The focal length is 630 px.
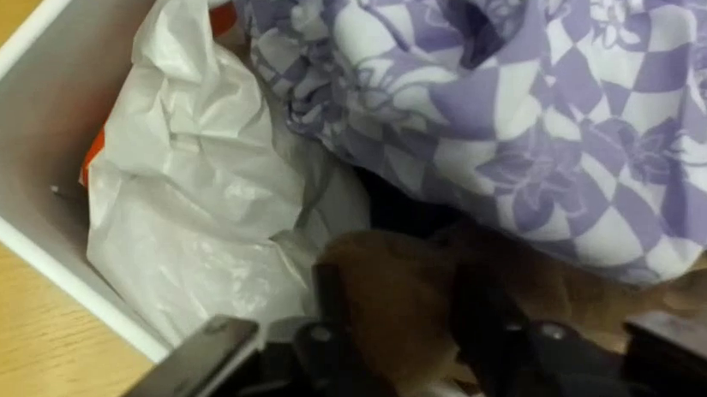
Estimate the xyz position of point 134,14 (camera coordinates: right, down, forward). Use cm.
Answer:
(-8.1, -6.8, 23.3)

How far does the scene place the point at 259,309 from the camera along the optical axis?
0.663ft

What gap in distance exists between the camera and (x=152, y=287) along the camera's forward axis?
193 millimetres

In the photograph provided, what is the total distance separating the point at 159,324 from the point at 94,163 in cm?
5.8

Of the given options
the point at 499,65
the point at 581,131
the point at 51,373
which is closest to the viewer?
the point at 499,65

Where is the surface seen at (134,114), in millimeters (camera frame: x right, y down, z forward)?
(-68, -26, 193)

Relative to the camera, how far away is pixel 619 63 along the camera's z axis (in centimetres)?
20.2

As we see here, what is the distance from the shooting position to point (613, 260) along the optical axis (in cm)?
17.2

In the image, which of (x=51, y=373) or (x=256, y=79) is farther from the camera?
(x=51, y=373)

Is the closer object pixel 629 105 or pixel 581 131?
pixel 581 131

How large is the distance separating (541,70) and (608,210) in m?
0.04

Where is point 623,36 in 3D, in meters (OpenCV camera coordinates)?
(0.082, -0.049, 0.205)

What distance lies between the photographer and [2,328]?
0.32 m

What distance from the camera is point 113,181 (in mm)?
203

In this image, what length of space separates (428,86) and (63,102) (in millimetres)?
150

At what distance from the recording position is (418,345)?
0.17m

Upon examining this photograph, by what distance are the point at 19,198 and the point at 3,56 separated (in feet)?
0.17

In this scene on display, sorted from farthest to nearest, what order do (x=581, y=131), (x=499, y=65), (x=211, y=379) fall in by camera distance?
(x=581, y=131) > (x=499, y=65) > (x=211, y=379)

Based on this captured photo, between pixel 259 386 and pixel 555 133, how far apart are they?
0.10 metres

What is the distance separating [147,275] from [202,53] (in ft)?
0.23

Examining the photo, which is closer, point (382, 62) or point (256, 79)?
point (382, 62)

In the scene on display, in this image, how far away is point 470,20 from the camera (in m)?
0.18

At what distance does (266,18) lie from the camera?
0.19 m
